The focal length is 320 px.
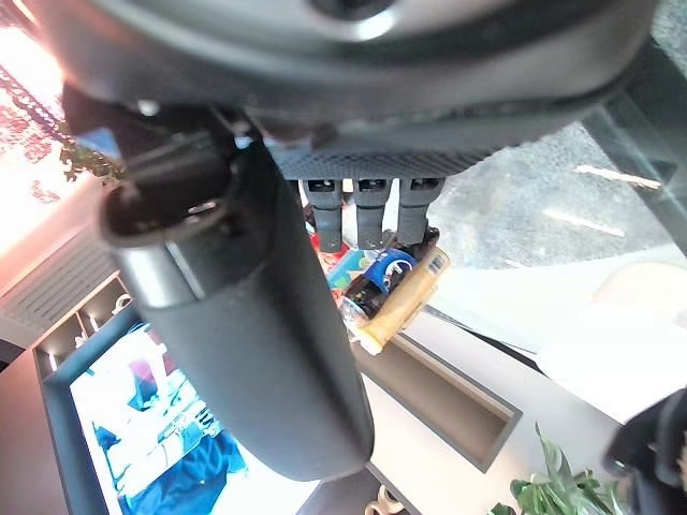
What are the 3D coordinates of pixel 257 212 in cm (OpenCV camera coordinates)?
(-1.3, -0.8, 5.1)

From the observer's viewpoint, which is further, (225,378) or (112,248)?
(225,378)

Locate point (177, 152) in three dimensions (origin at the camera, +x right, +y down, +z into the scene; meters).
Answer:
(-0.024, -0.017, 0.048)

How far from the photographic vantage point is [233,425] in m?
0.074

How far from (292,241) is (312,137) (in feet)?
0.064

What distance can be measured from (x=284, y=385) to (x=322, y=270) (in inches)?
0.97

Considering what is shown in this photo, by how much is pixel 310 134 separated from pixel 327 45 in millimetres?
17

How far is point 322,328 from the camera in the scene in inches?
2.60

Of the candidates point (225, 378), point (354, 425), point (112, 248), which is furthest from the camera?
point (354, 425)

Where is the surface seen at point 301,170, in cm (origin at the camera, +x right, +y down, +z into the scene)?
(-1.2, -2.8, 9.5)

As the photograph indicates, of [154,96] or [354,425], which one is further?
[354,425]

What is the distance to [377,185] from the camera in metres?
0.137

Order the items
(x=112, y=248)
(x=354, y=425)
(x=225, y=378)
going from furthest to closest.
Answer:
(x=354, y=425)
(x=225, y=378)
(x=112, y=248)

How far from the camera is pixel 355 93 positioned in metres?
0.048

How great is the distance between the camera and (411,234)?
183 mm

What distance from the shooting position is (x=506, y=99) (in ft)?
0.157

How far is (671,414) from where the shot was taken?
0.176 metres

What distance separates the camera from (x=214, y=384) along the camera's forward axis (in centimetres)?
6.3

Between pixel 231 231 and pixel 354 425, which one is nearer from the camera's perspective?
pixel 231 231

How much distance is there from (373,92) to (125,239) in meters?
0.040

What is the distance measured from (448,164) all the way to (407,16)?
53mm

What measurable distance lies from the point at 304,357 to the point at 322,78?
0.158 feet

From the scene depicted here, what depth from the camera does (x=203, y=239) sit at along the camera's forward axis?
0.046 m
